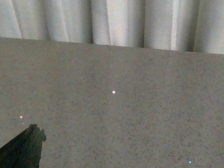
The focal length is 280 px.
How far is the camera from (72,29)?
2.414ft

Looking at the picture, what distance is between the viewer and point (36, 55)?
0.70 meters

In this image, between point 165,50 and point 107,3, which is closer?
point 107,3

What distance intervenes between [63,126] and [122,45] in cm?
33.9

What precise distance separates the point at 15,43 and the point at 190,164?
1.891 feet

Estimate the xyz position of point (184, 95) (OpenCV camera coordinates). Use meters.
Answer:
(0.138, 0.022, 0.526)

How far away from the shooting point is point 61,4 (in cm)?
68.3

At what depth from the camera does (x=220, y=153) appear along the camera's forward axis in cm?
39.9

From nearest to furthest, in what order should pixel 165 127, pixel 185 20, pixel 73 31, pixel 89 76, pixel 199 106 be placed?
pixel 165 127
pixel 199 106
pixel 89 76
pixel 185 20
pixel 73 31

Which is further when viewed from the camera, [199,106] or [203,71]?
[203,71]

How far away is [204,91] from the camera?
0.54 meters

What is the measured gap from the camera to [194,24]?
68.4 cm

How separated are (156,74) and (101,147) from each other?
241 mm

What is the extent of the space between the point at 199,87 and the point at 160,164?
8.72 inches

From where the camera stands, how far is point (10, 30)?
75.9 centimetres

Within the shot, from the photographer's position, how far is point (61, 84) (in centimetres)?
57.2

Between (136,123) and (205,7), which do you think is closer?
(136,123)

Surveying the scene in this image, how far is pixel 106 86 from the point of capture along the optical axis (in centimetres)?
56.3

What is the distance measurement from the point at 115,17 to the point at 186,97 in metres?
0.28

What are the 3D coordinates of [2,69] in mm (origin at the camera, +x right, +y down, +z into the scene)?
(-243, -34, 634)

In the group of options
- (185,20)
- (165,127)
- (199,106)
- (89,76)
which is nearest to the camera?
(165,127)

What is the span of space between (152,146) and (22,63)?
38.7 centimetres

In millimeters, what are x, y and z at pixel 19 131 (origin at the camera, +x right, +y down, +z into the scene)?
(-146, 75, 454)
